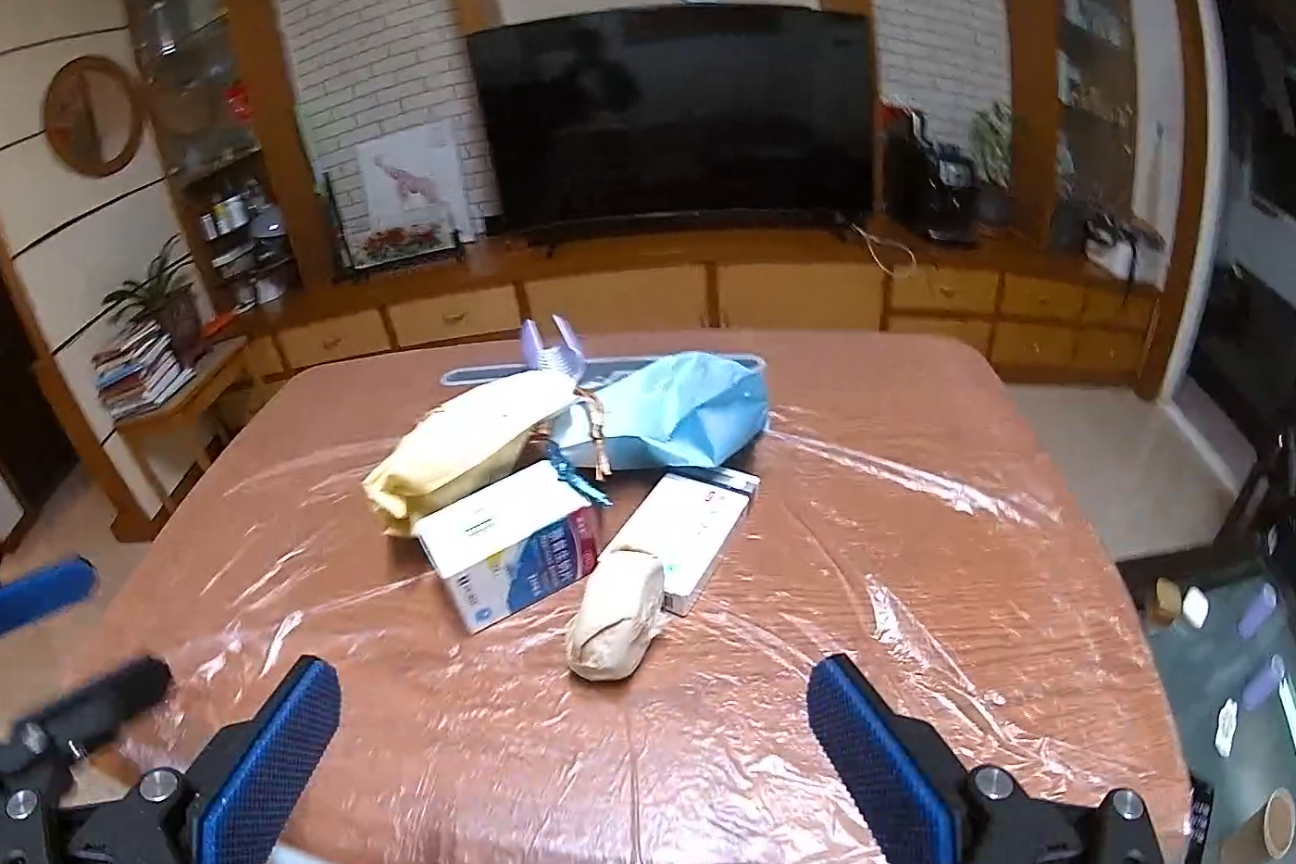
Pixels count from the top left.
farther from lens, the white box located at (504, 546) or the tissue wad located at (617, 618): The white box
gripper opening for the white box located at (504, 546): 0.08 metres
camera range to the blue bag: 0.30 metres
